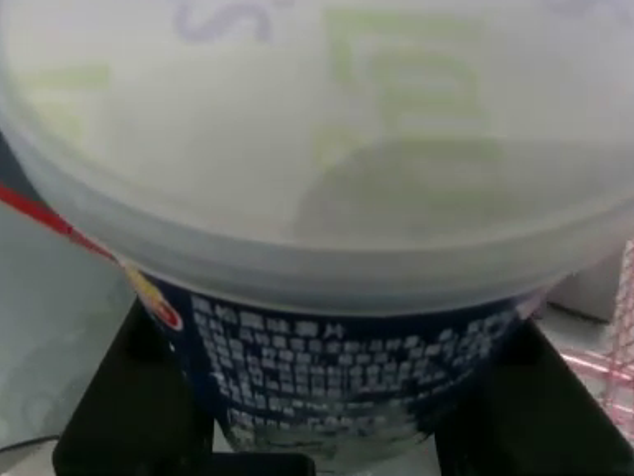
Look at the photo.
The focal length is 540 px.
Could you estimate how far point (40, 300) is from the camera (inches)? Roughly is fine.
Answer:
47 inches
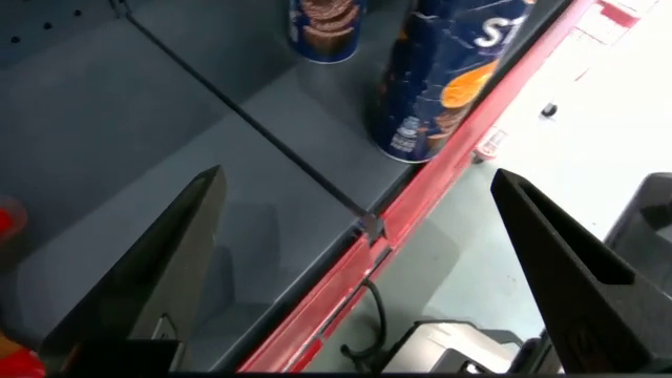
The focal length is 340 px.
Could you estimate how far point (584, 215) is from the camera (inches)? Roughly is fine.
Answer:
55 inches
